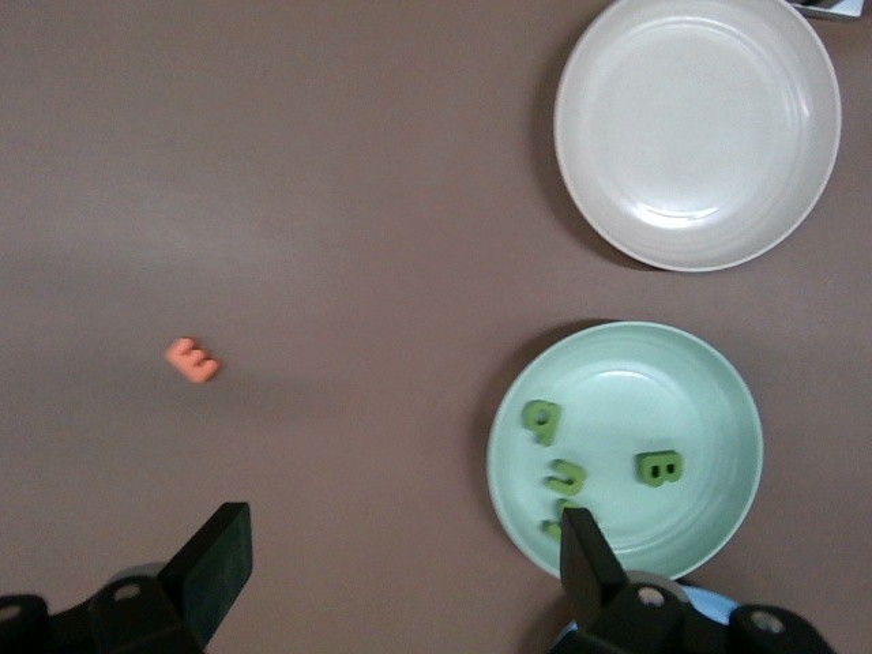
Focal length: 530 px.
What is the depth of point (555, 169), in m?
0.380
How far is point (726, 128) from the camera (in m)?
0.377
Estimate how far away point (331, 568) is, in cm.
40.2
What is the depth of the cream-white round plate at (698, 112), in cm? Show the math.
Real span ~ 20.2 cm
Edge pixels: (555, 135), (838, 135)
Apparent span = 838 - 555 = 283 px
Depth = focal length * real span / apparent span = 530 * 20.2 / 283 = 37.8 cm
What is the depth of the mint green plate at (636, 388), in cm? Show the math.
Real span ~ 19.5 cm
Edge pixels: (490, 444), (762, 453)
Apparent span = sqrt((762 - 490)**2 + (453 - 444)**2) = 272 px
Depth = focal length * real span / apparent span = 530 * 19.5 / 272 = 38.0 cm
